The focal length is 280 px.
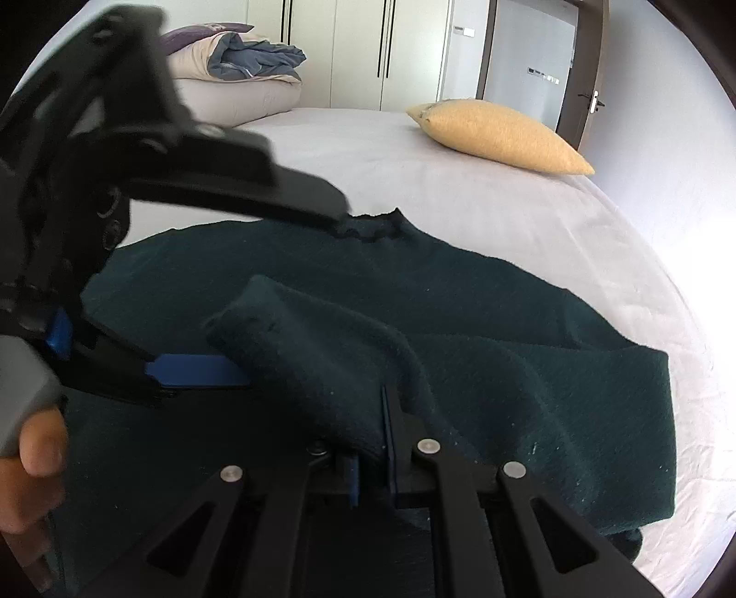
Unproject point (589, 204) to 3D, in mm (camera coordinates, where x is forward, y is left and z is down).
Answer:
(439, -468, -243)

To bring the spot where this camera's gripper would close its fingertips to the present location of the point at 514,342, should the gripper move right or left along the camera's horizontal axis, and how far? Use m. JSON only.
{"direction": "right", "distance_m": 0.102}

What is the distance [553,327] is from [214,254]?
318mm

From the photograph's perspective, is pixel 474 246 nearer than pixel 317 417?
No

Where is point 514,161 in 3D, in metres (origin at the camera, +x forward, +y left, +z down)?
(0.530, -0.334, -0.364)

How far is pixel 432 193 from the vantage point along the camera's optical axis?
1.227 feet

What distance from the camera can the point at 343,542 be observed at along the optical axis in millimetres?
109

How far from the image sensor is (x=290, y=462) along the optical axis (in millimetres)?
74

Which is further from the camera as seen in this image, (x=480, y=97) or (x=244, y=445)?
(x=480, y=97)

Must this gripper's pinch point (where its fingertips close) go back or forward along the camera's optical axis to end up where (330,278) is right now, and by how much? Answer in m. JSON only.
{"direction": "forward", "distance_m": 0.101}

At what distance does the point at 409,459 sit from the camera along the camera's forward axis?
78 millimetres

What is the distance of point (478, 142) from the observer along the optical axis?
514 millimetres

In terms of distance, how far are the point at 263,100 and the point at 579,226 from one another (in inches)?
47.15

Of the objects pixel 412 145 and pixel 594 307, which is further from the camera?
pixel 412 145

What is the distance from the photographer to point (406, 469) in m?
0.074

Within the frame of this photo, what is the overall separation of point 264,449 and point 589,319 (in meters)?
0.278

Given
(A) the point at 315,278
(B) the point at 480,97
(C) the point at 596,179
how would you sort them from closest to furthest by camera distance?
1. (A) the point at 315,278
2. (C) the point at 596,179
3. (B) the point at 480,97

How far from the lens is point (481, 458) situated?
13.1cm

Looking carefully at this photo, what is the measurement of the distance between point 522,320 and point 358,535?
0.622ft

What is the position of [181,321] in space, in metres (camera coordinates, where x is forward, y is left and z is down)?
(0.190, 0.150, 0.003)

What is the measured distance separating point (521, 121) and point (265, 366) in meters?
0.773

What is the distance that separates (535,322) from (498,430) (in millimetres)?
108

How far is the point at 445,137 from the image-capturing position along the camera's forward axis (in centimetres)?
52.6

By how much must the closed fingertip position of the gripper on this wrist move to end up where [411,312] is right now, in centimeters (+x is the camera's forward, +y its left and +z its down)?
(7.9, -2.9, -4.0)

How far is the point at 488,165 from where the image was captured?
0.508m

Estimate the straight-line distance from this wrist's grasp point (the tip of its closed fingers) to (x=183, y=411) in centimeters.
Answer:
12.6

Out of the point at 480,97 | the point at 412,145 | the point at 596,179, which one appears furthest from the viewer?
the point at 480,97
